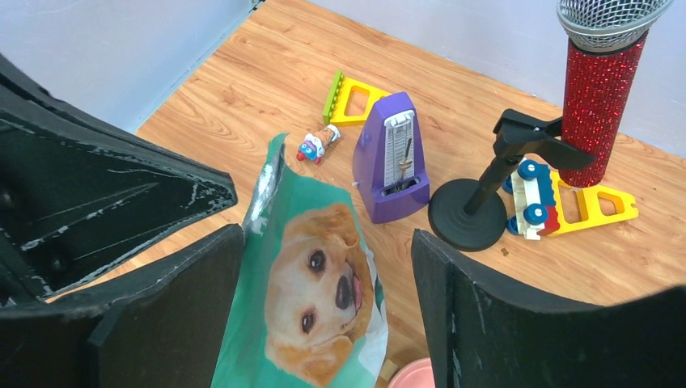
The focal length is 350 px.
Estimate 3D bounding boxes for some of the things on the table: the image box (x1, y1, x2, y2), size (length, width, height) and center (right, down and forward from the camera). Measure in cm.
- purple metronome: [353, 92, 430, 224], [8.9, 8.6, 19.8], [6.3, -3.4, 44.3] cm
- small toy figurine: [296, 124, 341, 165], [7.6, 3.6, 3.7], [-3.9, -7.7, 55.7] cm

